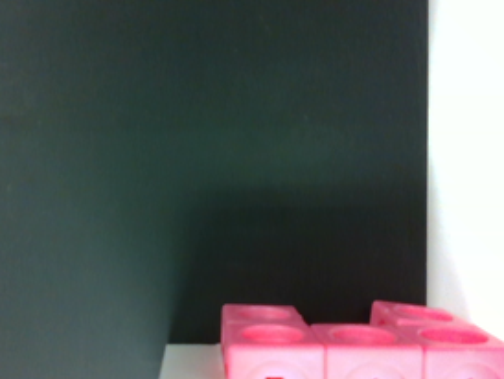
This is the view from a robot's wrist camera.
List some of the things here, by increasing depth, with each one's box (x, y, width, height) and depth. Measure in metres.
1. pink plastic cube: [370, 300, 97, 26], 0.139 m
2. pink plastic cube: [221, 304, 83, 68], 0.147 m

